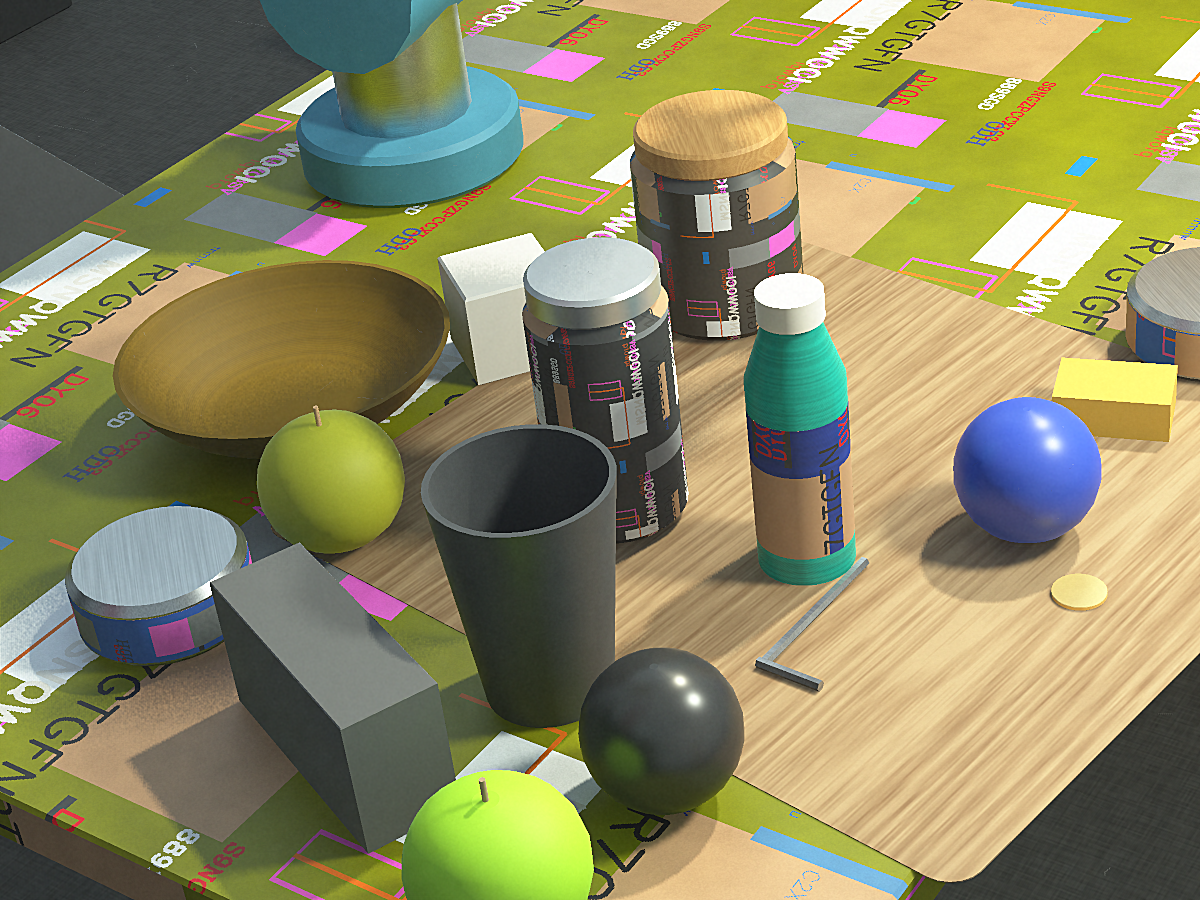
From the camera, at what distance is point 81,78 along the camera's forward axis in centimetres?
334.5

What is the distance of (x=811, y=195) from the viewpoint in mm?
1330

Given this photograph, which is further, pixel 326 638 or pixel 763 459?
pixel 763 459

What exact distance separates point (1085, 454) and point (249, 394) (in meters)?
0.457

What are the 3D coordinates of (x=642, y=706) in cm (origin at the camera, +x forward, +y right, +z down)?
(86.3, 1.6, 10.0)

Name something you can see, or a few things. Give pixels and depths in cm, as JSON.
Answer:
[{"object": "can", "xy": [154, 584], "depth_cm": 101.2}, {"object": "hex key", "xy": [801, 626], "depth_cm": 98.5}]

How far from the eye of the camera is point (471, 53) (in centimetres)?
155.9

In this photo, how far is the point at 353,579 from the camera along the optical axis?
1.058 meters

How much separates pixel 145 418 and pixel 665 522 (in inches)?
10.73

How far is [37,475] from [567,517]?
1.135 feet

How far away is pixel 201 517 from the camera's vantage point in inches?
41.44

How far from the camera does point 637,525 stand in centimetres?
104.7

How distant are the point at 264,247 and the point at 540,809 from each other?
61.4cm

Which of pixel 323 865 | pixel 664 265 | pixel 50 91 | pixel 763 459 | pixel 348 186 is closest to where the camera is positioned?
pixel 323 865

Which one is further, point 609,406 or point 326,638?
point 609,406

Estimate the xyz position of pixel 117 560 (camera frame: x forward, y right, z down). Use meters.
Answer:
(1.031, -0.224, 0.051)

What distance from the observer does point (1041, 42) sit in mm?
1474

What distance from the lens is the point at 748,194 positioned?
1150 mm
